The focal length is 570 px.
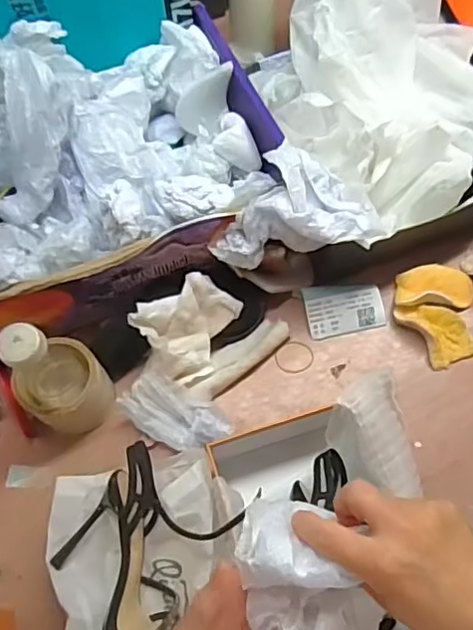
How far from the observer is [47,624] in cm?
60.4

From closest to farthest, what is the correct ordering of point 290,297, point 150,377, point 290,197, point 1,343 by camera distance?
point 1,343 < point 290,197 < point 150,377 < point 290,297

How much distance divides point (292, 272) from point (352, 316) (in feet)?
0.313

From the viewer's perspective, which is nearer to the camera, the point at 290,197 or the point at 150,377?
the point at 290,197

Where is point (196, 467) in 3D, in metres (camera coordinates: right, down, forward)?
(-0.039, 0.155, 0.582)

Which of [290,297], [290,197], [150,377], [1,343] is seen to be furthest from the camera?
[290,297]

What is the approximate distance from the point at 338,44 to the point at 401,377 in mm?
415

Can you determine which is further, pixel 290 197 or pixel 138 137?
pixel 138 137

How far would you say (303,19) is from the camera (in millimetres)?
764

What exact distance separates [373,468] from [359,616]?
0.206 metres

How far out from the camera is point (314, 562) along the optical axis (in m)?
0.333

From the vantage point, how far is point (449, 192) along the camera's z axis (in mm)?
671

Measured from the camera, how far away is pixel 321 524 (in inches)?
13.75

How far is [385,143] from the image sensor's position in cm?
69.7

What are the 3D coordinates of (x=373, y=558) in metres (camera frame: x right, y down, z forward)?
(0.080, 0.142, 0.318)

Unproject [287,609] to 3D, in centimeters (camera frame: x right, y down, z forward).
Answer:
(3.2, 18.4, 34.7)

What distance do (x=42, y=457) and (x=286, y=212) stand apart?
39.6 centimetres

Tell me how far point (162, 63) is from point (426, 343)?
0.480 metres

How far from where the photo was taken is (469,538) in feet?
1.085

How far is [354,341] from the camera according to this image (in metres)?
0.716

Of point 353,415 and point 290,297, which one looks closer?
point 353,415

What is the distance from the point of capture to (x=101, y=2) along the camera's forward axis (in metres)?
0.693

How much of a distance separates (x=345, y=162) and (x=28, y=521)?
542mm
